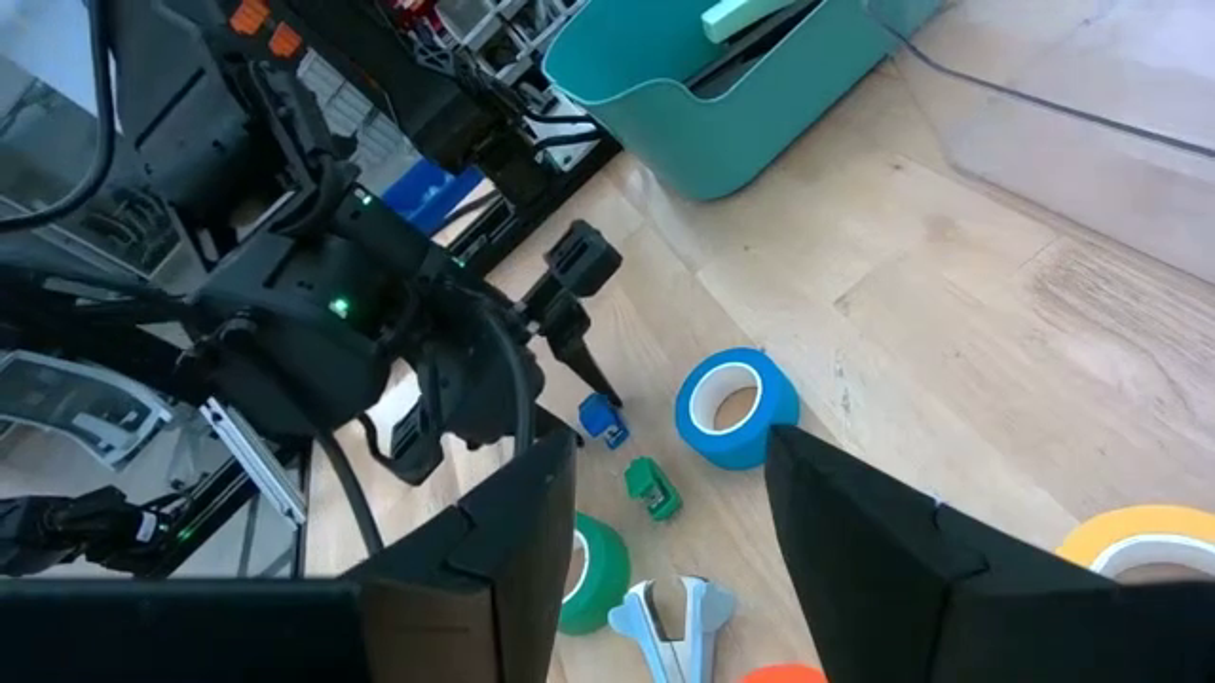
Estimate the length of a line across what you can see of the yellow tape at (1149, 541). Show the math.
Real size ≈ 1.9 cm
Edge pixels: (1134, 507), (1135, 568)
Size in pixels = √((1135 - 1134)² + (568 - 507)²) = 61 px
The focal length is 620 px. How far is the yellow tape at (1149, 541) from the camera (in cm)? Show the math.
Depth = focal length × real size / size in pixels = 620 × 1.9 / 61 = 19.3 cm
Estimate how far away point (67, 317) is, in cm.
50.2
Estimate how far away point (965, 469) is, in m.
0.261
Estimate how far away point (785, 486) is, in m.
0.096
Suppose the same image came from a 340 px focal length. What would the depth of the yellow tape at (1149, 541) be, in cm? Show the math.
Depth = focal length × real size / size in pixels = 340 × 1.9 / 61 = 10.6 cm
